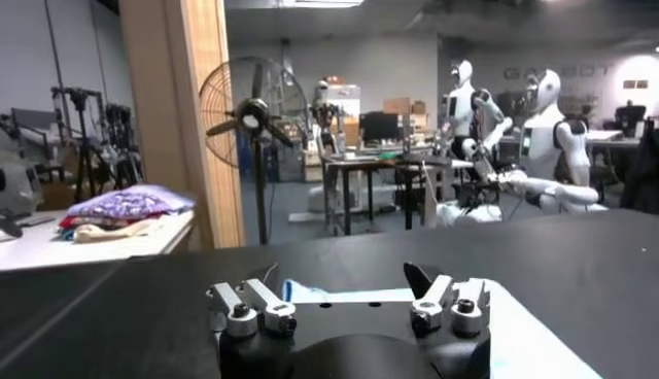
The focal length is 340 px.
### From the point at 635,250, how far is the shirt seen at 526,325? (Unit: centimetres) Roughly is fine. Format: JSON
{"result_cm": 38}

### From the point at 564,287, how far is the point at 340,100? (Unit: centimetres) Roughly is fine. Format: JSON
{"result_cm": 686}

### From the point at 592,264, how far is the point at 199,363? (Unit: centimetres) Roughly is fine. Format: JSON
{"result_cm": 61}

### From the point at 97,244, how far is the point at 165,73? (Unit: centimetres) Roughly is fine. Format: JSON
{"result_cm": 95}

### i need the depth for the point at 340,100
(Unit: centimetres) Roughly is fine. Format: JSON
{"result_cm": 703}

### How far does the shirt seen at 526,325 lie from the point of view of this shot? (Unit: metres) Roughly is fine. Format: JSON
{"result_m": 0.39}

